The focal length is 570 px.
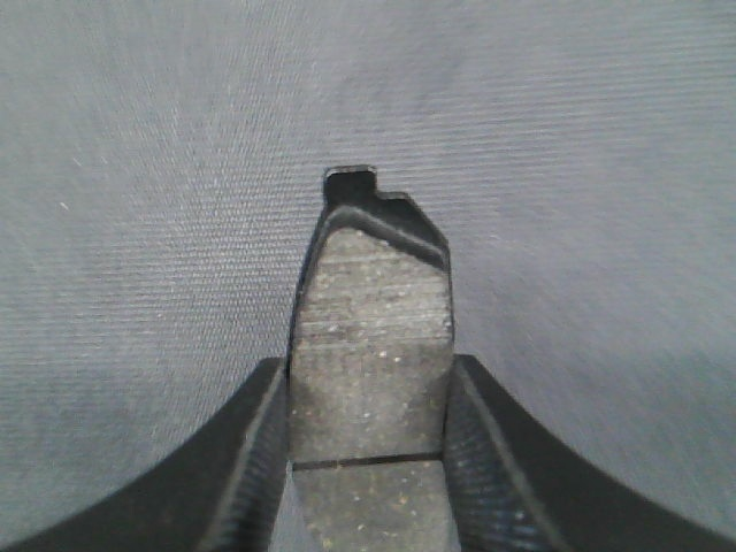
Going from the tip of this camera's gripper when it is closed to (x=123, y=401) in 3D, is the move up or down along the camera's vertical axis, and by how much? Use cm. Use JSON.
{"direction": "down", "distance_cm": 2.2}

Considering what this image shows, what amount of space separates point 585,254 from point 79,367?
0.180m

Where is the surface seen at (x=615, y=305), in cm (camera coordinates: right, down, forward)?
(8.0, 1.5, 18.4)

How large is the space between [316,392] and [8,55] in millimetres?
184

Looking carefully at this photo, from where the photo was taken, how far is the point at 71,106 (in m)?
0.206

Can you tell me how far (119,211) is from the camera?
20.4 centimetres

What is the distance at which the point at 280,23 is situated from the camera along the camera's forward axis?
197 millimetres

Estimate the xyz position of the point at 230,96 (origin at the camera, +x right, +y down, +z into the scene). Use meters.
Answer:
(-0.048, -0.056, 0.199)

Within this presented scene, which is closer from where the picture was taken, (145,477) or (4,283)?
(145,477)

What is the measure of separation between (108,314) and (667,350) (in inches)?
7.47

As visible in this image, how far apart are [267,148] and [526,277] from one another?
9.8 centimetres

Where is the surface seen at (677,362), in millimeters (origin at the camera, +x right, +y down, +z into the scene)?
(99, 33, 182)

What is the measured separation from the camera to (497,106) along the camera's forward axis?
0.188m

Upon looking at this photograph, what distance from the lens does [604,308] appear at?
0.185m

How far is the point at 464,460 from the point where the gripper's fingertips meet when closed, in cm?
2.5

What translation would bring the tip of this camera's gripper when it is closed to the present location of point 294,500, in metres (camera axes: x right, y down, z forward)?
(-0.024, 0.051, 0.071)

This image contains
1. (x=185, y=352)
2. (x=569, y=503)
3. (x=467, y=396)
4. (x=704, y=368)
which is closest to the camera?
(x=569, y=503)

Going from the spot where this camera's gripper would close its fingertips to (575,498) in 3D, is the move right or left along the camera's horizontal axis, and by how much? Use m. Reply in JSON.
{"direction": "right", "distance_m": 0.025}

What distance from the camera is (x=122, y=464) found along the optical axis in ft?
0.673

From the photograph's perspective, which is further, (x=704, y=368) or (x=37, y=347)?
(x=37, y=347)

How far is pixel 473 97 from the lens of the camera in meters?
0.188

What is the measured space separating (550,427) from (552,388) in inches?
0.50

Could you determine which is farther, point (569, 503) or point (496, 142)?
point (496, 142)

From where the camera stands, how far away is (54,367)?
0.208m

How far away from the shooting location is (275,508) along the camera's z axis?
0.103 meters

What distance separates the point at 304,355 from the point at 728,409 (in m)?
0.146

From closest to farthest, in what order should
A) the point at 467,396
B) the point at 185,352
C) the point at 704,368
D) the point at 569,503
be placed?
the point at 569,503 < the point at 467,396 < the point at 704,368 < the point at 185,352
